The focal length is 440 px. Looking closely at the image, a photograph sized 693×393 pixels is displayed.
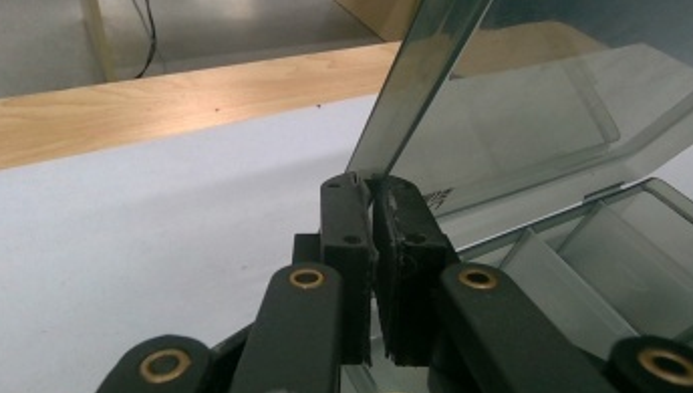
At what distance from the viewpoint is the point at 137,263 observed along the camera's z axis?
19.0 cm

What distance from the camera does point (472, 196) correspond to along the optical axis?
6.86 inches

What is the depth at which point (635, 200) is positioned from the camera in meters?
0.228

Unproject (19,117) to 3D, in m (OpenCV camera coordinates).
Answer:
(-0.214, -0.052, 0.273)

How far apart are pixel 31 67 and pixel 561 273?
1817 mm

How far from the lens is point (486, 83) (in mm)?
120

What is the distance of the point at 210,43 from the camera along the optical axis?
68.47 inches

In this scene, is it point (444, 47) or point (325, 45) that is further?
point (325, 45)

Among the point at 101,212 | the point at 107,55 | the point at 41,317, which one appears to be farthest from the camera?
the point at 107,55

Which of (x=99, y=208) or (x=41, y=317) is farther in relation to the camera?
(x=99, y=208)

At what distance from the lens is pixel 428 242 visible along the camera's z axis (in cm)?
8.0

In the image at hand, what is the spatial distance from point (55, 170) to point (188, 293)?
10.7 centimetres

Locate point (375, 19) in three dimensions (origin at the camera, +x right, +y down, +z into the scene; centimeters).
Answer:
(12.6, -78.9, 197.1)

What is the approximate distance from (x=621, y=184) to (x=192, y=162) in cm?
22.5

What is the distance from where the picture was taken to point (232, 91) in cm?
33.6

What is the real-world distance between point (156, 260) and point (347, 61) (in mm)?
271

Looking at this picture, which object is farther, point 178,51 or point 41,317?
point 178,51

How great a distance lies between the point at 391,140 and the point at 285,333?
62mm

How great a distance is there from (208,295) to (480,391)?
0.479 feet

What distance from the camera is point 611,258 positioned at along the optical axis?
210 millimetres

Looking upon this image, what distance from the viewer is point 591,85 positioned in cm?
16.0

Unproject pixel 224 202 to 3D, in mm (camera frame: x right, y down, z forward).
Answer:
(-64, 3, 225)

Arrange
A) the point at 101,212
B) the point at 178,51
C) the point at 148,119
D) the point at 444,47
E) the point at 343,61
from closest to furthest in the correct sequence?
the point at 444,47
the point at 101,212
the point at 148,119
the point at 343,61
the point at 178,51
